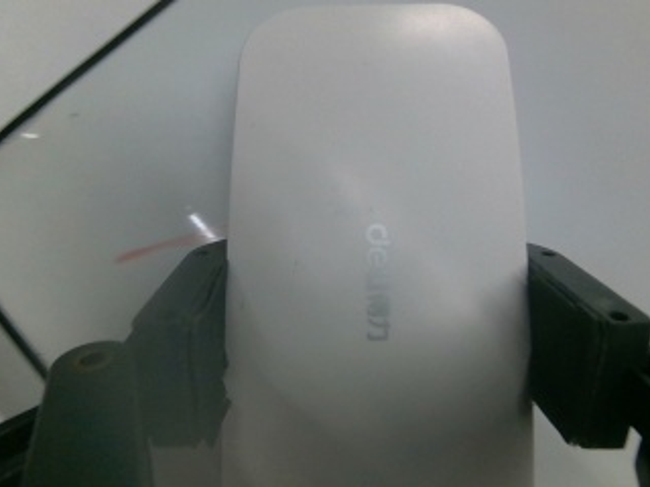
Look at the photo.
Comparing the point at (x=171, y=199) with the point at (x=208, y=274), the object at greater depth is the point at (x=171, y=199).
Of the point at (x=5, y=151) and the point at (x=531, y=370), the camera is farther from the point at (x=5, y=151).
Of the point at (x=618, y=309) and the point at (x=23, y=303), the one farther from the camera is the point at (x=23, y=303).
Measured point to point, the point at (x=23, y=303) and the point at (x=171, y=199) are 4.7cm apart.
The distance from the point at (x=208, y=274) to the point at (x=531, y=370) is 6.3cm.
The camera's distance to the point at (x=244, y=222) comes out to 8.7cm.
